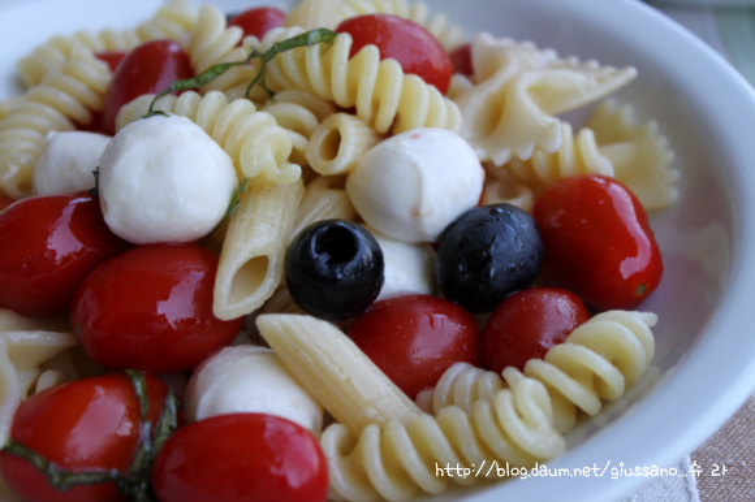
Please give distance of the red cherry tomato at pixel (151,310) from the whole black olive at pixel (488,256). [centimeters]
6.0 centimetres
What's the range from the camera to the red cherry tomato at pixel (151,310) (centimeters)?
19.7 centimetres
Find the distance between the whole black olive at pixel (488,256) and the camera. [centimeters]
21.1 centimetres
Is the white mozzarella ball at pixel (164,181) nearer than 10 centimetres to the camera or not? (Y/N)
N
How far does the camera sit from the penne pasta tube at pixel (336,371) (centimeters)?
19.5 centimetres
